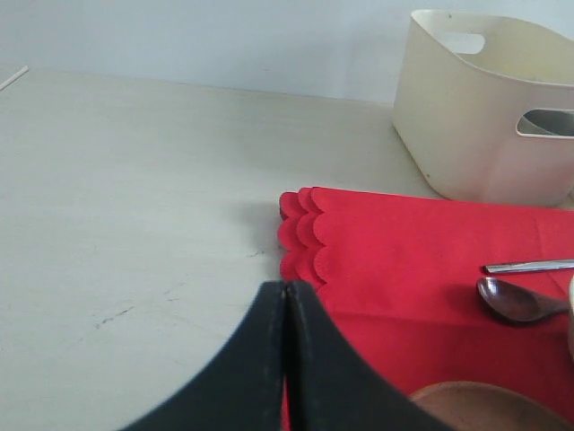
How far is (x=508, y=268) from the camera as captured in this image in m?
0.394

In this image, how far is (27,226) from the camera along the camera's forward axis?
38.7 centimetres

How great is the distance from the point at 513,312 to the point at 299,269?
0.546 ft

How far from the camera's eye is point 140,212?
1.366 ft

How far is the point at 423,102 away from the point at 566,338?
0.893 feet

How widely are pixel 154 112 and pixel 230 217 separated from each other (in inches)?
9.54

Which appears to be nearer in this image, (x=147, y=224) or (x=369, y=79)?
(x=147, y=224)

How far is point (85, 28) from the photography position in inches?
24.77

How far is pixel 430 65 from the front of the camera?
0.477m

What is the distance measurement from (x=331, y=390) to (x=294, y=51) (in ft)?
2.030

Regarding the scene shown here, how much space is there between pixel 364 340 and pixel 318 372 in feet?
0.838

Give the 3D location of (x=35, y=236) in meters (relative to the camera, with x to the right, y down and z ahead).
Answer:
(-0.212, 0.035, 0.378)

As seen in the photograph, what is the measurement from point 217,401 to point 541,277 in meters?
0.406

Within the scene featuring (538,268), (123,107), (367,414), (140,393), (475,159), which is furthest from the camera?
(123,107)

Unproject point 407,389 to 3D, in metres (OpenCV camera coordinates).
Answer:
(0.080, 0.126, 0.290)

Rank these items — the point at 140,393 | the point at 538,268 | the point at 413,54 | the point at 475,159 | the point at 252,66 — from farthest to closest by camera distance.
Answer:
1. the point at 252,66
2. the point at 413,54
3. the point at 475,159
4. the point at 538,268
5. the point at 140,393

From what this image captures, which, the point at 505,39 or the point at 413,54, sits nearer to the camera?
the point at 413,54

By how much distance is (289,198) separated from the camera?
0.416 m

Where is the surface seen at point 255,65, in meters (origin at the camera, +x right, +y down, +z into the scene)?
(-0.044, -0.193, 0.653)

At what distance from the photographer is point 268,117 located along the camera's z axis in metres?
0.609

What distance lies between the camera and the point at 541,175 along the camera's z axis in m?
0.444

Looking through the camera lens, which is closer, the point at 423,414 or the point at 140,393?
the point at 423,414

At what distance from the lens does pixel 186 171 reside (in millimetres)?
481
